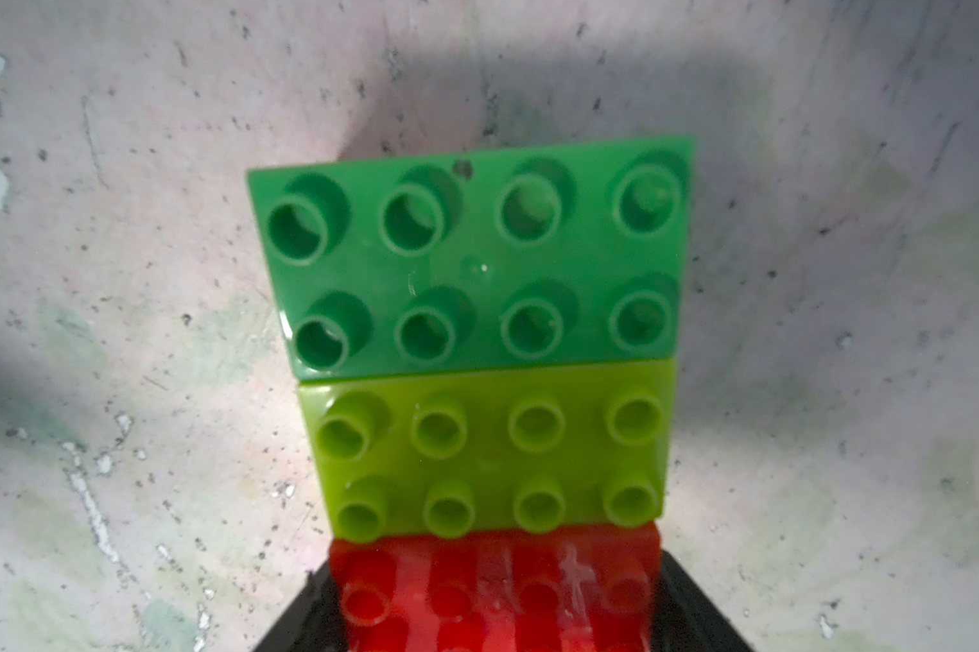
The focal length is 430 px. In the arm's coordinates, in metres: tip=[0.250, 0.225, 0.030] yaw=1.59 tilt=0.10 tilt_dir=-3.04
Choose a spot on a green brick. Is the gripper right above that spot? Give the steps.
Green brick: pixel (392, 274)
Where the gripper would land: (488, 568)
Error right in the image ≈ -0.015 m
Error up in the image ≈ 0.065 m
Image right, in the arm's axes = (cos(yaw), sin(yaw)) = (cos(1.59), sin(1.59)) = (-0.019, 1.000)
Image up, in the arm's axes = (-sin(yaw), cos(yaw)) = (-1.000, -0.019)
Move = error right · image right + error up · image up = -0.015 · (-0.019, 1.000) + 0.065 · (-1.000, -0.019) = (-0.065, -0.016) m
New position = tip + move = (0.250, 0.225) + (-0.065, -0.016) = (0.185, 0.209) m
Distance to move = √((-0.065)² + (-0.016)²) = 0.067 m
Lined up (within 0.02 m)? 0.067 ≥ 0.02, so no
